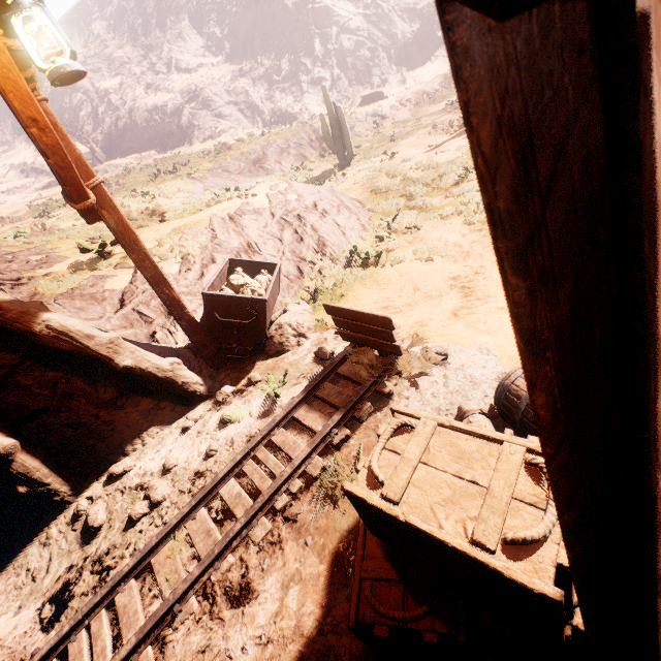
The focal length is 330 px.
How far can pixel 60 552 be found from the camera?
3955mm

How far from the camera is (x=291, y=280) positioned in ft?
24.4

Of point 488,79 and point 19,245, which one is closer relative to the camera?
point 488,79

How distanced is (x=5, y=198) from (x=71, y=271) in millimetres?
47290

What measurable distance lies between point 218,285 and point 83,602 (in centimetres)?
434

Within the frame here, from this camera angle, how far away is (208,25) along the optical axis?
5772 centimetres

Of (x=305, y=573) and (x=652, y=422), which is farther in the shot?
(x=305, y=573)

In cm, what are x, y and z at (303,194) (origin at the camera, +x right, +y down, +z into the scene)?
(-82, -406, 988)

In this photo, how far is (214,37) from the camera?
56281 mm

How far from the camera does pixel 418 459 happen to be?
1.88 meters

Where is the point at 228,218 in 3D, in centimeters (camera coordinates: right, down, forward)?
(-249, -274, 809)

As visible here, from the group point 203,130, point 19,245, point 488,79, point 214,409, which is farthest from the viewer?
point 203,130

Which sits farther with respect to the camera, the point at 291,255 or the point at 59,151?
the point at 291,255

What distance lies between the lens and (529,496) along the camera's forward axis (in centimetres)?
155

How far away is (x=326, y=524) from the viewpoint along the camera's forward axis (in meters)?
2.93

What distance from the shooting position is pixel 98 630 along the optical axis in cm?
297

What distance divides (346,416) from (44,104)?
4698 mm

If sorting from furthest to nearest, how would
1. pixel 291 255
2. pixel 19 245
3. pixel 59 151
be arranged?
pixel 19 245
pixel 291 255
pixel 59 151

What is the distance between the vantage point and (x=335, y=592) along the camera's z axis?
2.48 meters

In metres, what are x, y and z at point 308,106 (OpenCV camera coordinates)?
(-2.75, -27.65, 40.88)

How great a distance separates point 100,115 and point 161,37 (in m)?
20.2

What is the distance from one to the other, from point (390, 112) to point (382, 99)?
3.48m

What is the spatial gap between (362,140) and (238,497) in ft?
90.4
